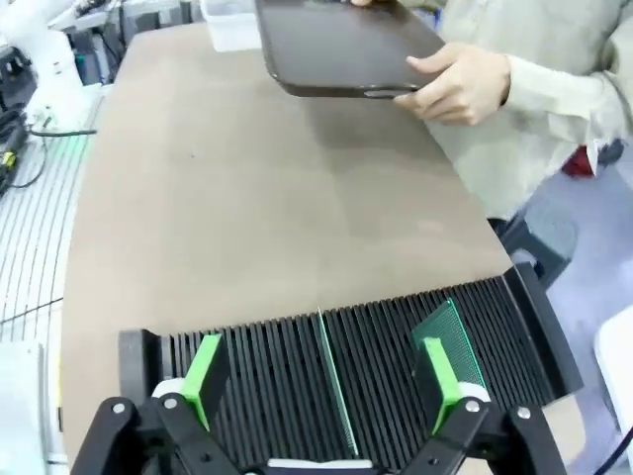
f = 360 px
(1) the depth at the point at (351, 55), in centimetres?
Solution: ~40.5 cm
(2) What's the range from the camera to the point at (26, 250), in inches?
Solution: ~20.9 in
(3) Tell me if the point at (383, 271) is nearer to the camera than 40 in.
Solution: yes
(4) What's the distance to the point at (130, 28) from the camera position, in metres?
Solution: ~1.426 m
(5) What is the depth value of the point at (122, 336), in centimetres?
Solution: ~30.0 cm
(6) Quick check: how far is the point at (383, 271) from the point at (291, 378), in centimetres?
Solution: ~17.3 cm
